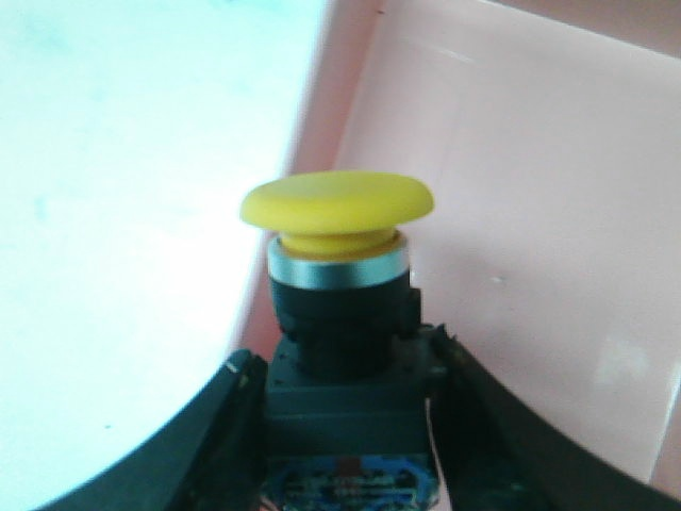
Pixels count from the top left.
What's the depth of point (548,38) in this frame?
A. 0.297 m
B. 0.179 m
A
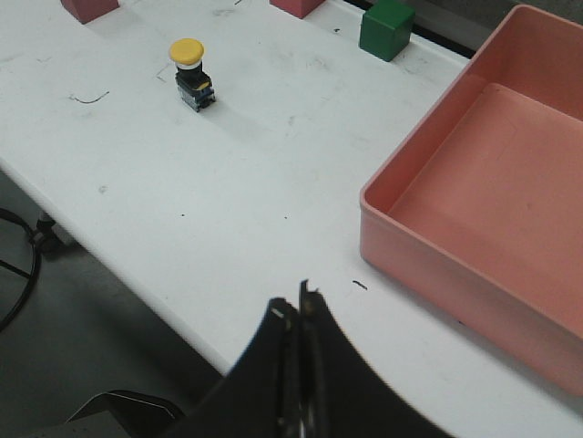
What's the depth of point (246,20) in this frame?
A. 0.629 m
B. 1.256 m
A
